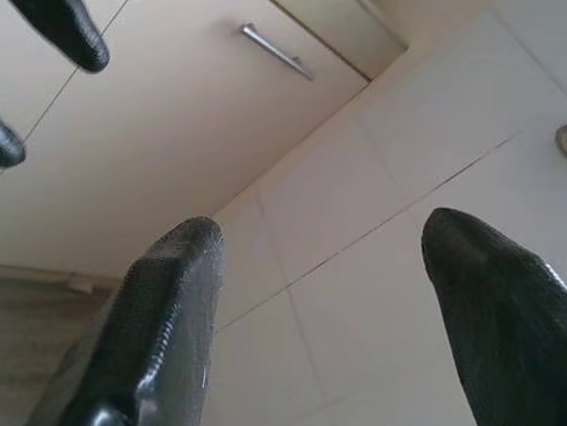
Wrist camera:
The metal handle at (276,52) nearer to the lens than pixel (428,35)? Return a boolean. true
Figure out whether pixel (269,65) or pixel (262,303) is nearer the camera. pixel (269,65)
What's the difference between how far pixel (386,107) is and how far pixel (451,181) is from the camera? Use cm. 10.3 cm
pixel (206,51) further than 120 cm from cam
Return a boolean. false
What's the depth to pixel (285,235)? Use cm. 82.3 cm
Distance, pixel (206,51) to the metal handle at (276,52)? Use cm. 9.3 cm
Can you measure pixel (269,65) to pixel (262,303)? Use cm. 39.9 cm
